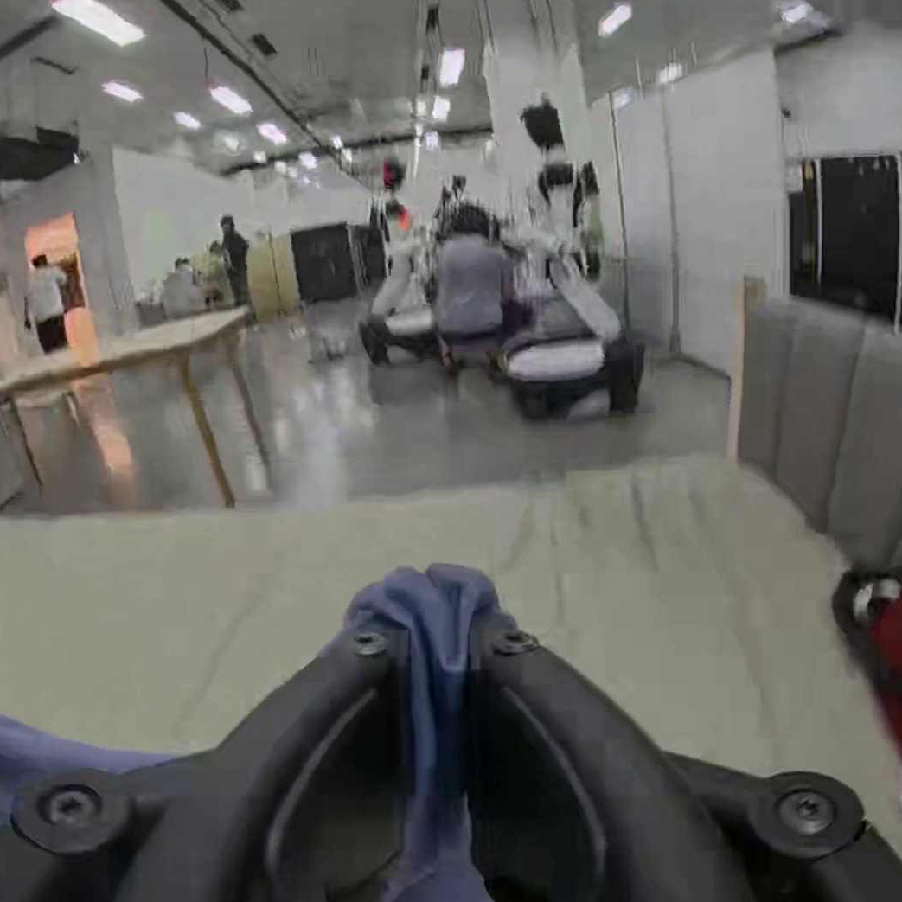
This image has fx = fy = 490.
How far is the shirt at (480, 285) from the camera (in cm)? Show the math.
True span ≈ 41.7 cm
Edge pixels: (437, 283), (506, 287)
Span in the image = √((506 − 437)² + (287 − 283)²) = 69 px
Depth = focal length × true span / span in the image = 490 × 41.7 / 69 = 296.1 cm
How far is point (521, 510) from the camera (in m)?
0.910
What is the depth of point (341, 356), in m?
4.402
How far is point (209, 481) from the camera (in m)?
2.318
